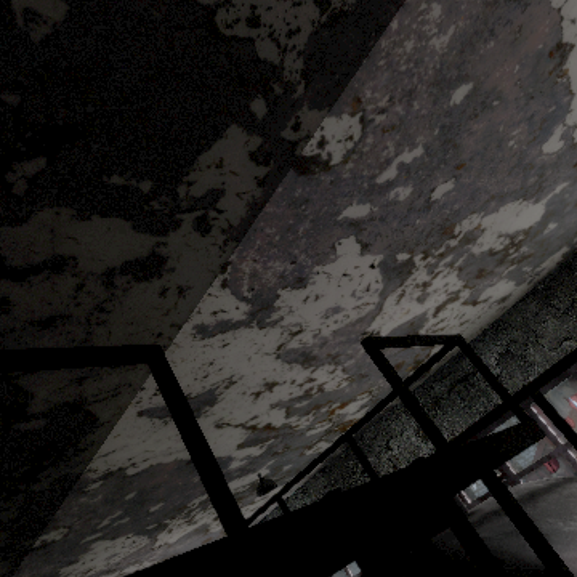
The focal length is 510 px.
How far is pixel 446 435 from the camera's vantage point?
1306cm

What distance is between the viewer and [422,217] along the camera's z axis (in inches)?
269

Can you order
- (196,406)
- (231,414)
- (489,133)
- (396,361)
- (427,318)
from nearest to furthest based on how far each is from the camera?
(489,133), (196,406), (231,414), (427,318), (396,361)

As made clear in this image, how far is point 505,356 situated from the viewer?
40.2 feet

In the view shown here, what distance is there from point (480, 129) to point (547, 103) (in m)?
1.00

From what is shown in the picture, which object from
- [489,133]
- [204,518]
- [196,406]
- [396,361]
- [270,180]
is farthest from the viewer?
[204,518]

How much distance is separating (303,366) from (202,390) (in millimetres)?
1969

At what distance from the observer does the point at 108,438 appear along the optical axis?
22.9 feet

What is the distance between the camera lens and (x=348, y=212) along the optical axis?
19.3 ft

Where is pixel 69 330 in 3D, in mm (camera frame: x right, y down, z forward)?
(-2162, 431, 4906)

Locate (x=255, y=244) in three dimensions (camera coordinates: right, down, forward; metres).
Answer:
(-0.36, -0.44, 5.43)

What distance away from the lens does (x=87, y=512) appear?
28.4 feet

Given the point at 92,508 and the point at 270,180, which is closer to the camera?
the point at 270,180

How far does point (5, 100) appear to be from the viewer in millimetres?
3101

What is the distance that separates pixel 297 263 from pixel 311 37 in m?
2.68

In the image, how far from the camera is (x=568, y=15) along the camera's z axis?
17.5 ft

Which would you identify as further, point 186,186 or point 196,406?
point 196,406

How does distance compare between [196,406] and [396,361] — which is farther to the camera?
[396,361]

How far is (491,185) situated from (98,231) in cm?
526

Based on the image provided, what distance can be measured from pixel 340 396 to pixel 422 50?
768 cm

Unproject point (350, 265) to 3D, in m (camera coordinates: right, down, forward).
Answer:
(0.78, -0.27, 6.82)

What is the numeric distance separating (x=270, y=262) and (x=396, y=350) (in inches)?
215

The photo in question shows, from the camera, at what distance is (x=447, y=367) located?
13165 mm
